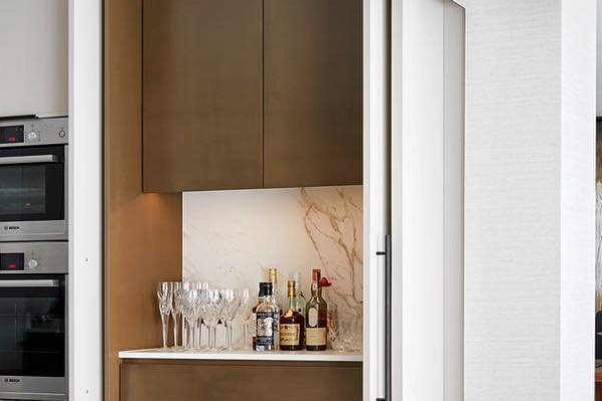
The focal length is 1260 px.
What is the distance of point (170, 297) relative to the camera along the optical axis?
4751 millimetres

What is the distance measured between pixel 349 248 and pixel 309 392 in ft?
2.14

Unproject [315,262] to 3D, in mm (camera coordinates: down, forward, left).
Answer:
(235, 4718, -55)

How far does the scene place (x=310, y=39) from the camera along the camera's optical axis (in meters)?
4.46

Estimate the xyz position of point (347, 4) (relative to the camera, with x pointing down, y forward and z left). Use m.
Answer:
(-0.68, 4.43, -0.16)

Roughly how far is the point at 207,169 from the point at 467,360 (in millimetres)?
1166

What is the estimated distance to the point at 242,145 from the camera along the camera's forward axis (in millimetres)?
4548

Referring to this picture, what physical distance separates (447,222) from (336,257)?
481mm

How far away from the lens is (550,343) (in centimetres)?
421

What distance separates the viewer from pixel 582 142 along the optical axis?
4535 mm

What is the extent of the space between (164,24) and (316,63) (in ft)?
2.12

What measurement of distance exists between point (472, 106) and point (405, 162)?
17.4 inches

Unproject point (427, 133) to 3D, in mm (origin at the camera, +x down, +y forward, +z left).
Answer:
(-230, 4309, -432)

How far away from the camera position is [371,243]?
13.3 ft

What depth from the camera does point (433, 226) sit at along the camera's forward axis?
172 inches

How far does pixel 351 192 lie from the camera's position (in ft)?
15.4

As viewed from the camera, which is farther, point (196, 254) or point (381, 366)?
point (196, 254)

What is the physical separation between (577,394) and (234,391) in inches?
48.1

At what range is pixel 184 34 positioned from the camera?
15.3 ft
